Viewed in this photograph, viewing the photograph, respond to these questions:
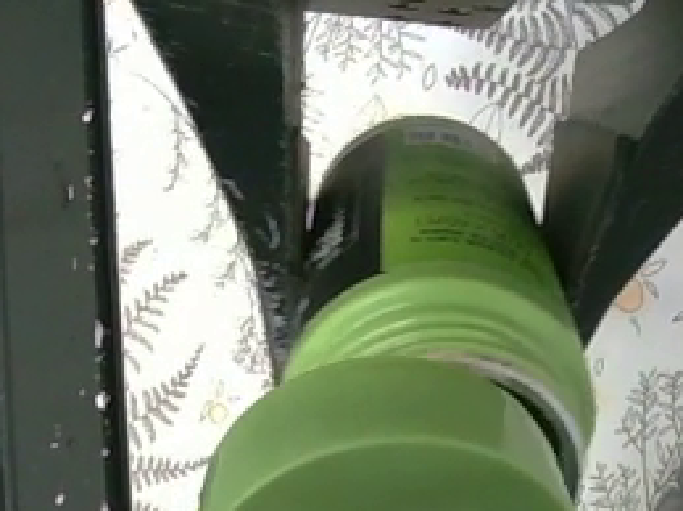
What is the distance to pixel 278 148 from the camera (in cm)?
17.1

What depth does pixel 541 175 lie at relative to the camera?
0.388m

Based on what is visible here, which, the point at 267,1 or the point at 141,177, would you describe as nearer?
the point at 267,1

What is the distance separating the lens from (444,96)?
40.0cm

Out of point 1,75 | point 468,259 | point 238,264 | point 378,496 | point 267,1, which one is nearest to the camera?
point 378,496

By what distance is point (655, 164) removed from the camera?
0.545ft

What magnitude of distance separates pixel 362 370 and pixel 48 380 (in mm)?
316

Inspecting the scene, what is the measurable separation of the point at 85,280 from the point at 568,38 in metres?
0.208

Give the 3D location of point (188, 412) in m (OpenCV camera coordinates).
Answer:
(-0.060, 0.062, 0.405)

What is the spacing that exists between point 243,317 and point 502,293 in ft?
0.856

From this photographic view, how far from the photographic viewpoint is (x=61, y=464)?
413 millimetres

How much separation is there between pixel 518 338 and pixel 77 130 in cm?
31.5

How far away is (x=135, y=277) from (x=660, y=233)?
0.899ft

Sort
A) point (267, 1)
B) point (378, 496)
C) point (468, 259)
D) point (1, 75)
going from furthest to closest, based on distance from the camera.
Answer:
point (1, 75) → point (468, 259) → point (267, 1) → point (378, 496)

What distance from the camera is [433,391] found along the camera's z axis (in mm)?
123

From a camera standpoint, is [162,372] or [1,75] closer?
[162,372]

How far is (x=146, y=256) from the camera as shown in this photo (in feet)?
1.369

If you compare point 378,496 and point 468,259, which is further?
point 468,259

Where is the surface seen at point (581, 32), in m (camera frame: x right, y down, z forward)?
(0.089, -0.081, 0.391)

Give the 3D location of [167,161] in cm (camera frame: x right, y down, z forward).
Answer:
(-6.8, -3.6, 42.0)

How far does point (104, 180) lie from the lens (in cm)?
43.0

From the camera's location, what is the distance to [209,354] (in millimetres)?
407

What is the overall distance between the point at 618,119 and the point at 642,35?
1.4 cm
